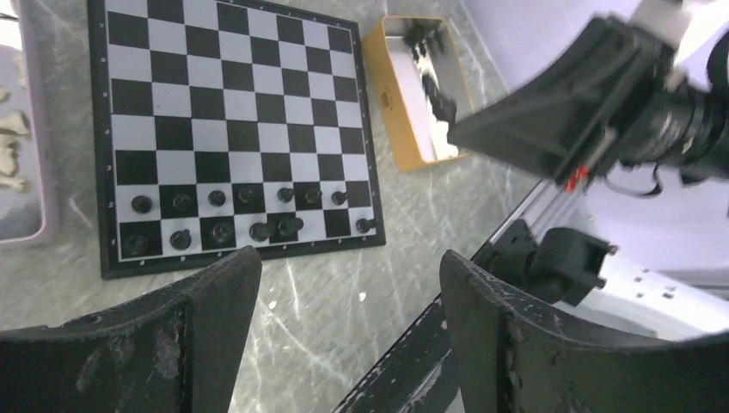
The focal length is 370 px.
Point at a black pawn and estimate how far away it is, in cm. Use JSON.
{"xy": [140, 202], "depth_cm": 31.6}
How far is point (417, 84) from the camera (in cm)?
52.7
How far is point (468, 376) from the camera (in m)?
0.11
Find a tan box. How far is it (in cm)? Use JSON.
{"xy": [413, 133], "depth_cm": 44.4}
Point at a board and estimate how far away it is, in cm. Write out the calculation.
Pixel: (234, 133)
Endpoints: (94, 140), (368, 112)
Span in the image = sqrt((368 - 94)**2 + (140 - 112)**2) = 275 px
True span ~ 28.1 cm
Depth = focal length * true span / span in the image = 370 * 28.1 / 275 = 37.8 cm
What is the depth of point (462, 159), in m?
0.55
